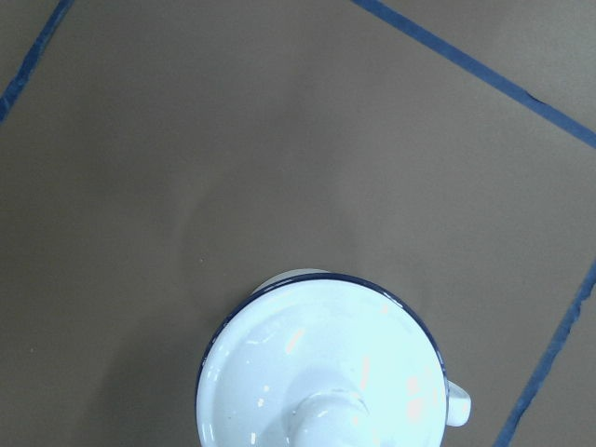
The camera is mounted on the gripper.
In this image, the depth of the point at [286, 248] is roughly 291 mm.
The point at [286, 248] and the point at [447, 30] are 187 mm apart.
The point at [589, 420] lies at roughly 300 mm from the camera.
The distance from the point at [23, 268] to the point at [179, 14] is 198 mm.
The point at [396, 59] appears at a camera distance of 296 mm.
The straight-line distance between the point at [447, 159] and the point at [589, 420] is 208 mm.
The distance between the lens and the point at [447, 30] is 298 mm.
